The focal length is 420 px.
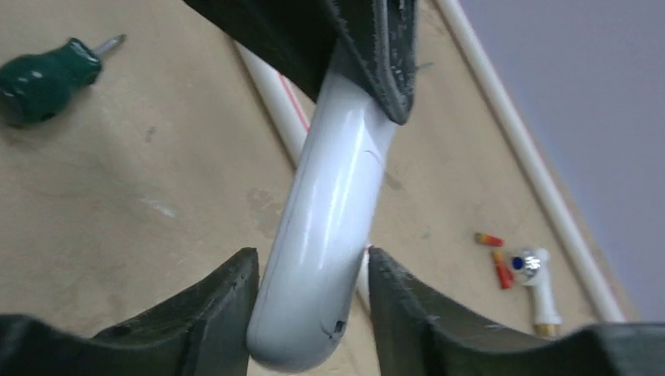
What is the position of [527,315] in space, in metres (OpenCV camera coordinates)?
(0.223, 0.146, 0.489)

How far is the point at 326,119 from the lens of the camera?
137 millimetres

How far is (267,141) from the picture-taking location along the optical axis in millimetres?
329

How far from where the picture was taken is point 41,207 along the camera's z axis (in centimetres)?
21.8

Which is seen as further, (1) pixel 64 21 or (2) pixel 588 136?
(2) pixel 588 136

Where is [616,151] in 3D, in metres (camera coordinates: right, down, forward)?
(0.425, -0.055, 0.641)

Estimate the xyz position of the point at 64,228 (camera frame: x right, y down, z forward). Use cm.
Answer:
(-14.6, 2.2, 22.2)

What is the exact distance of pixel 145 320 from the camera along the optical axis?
7.9 cm

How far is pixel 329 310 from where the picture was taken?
0.401 feet

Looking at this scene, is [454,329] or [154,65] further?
[154,65]

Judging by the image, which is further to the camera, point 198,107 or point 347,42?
point 198,107

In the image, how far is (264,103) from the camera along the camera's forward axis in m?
0.339

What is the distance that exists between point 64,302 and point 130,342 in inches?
7.41

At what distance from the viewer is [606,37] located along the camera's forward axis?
0.589 metres

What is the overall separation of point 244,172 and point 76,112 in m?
0.114

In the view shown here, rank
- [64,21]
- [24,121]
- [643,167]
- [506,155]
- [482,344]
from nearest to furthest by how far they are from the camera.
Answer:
[482,344] < [24,121] < [64,21] < [506,155] < [643,167]

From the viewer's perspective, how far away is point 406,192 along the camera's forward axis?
42.2 cm

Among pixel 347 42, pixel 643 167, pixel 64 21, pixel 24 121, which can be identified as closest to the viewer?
pixel 347 42

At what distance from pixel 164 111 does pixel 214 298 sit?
222mm

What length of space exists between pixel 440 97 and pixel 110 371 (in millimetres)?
521

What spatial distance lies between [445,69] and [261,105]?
31.3cm

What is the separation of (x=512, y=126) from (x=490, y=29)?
0.187 m

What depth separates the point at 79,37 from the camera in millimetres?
259
